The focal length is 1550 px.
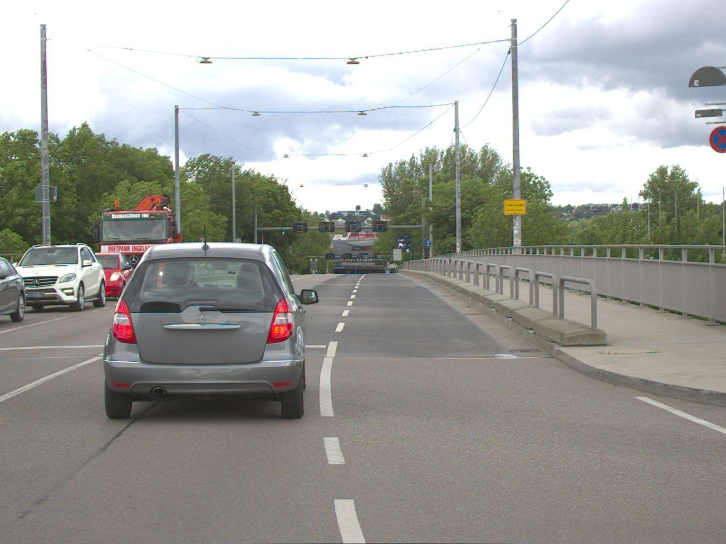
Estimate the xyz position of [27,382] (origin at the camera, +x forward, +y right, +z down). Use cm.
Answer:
(1801, -388, 127)

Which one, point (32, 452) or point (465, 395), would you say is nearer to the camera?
point (32, 452)

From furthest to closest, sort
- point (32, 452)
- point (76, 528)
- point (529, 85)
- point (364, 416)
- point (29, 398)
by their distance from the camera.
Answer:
point (529, 85) → point (29, 398) → point (364, 416) → point (32, 452) → point (76, 528)

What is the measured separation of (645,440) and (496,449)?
1.42 metres

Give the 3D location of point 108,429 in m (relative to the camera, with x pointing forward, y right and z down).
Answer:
(13.11, -2.14, 1.32)

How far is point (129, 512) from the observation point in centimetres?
933

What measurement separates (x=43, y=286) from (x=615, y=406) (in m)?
26.0

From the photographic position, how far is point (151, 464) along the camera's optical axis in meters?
11.3

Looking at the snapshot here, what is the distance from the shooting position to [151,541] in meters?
8.44

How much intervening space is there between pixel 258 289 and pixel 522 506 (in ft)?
13.5

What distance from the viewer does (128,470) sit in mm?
11031

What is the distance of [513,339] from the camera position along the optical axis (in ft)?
85.2

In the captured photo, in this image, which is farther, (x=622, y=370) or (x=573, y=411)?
(x=622, y=370)

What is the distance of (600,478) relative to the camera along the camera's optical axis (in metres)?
10.7

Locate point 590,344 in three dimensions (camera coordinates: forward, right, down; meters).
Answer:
(21.97, 3.21, 1.02)

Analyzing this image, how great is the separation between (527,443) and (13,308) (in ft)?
71.0

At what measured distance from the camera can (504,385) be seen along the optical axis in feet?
57.1

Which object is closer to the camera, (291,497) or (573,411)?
(291,497)

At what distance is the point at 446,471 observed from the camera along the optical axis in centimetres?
1096

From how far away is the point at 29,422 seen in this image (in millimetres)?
13759

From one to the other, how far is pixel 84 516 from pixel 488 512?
239cm

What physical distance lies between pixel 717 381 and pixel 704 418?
2114 mm

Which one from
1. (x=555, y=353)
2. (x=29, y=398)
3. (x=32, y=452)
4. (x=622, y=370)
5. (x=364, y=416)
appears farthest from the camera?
(x=555, y=353)
